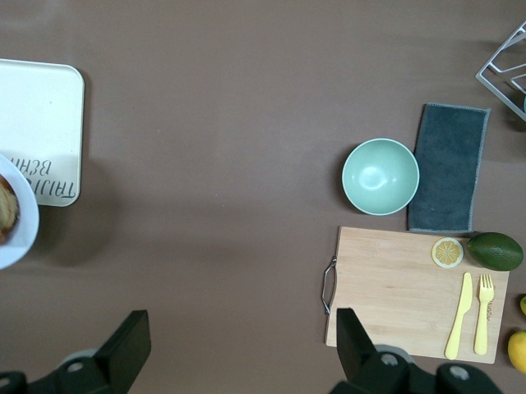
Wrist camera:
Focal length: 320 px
- Where, left or right, would the wooden cutting board at (403, 297) be in a top-bottom flipped copy of the picture? Answer in JSON.
- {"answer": "right"}
- Starting from the middle of the photo, should the arm slide right or left to avoid the plate at (20, 238)? Answer in JSON.
- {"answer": "right"}
